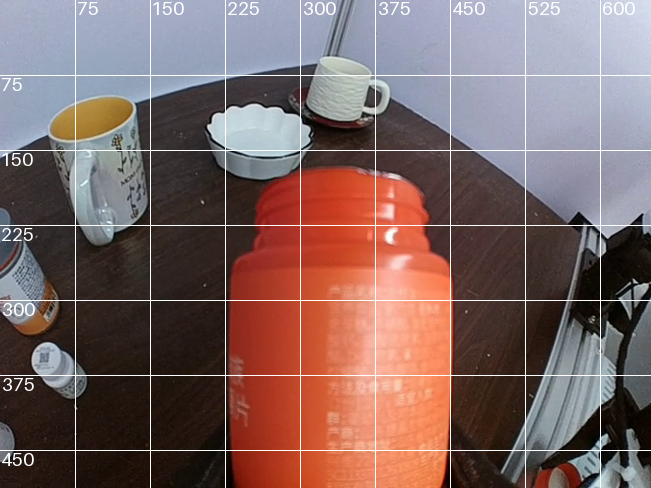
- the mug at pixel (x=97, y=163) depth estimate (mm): 232
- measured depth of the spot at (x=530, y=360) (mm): 332
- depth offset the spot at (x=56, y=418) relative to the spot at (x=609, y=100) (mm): -262
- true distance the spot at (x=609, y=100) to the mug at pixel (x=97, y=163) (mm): 767
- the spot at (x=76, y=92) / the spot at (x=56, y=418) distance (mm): 482
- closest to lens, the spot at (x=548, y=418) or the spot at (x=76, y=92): spot at (x=548, y=418)
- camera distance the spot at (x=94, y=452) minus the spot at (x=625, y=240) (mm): -172
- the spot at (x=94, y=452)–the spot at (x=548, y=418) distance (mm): 419
